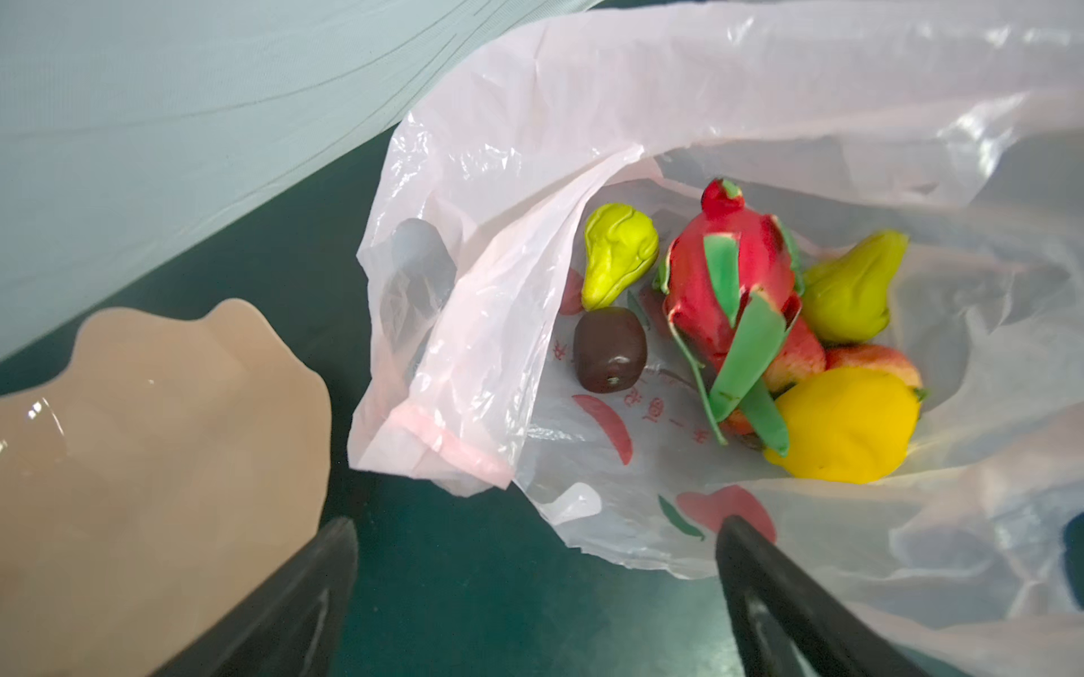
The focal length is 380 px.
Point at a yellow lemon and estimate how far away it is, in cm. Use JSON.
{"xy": [848, 412], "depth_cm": 21.9}
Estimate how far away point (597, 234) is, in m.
0.312
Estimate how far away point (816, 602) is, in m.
0.068
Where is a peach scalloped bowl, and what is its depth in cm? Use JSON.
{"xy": [164, 452], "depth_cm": 28.3}
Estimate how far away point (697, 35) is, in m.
0.128
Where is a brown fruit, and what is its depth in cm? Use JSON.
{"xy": [611, 342], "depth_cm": 27.8}
